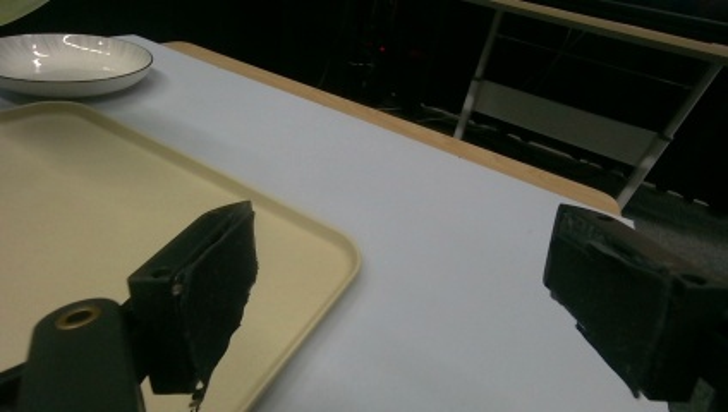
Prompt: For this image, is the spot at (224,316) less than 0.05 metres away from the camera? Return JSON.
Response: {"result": false}

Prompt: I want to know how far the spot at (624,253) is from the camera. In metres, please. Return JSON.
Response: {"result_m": 0.071}

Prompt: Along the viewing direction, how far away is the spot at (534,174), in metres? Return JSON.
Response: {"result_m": 0.504}

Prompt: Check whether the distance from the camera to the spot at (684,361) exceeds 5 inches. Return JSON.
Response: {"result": false}

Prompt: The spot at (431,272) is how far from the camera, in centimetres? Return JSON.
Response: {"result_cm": 29.2}

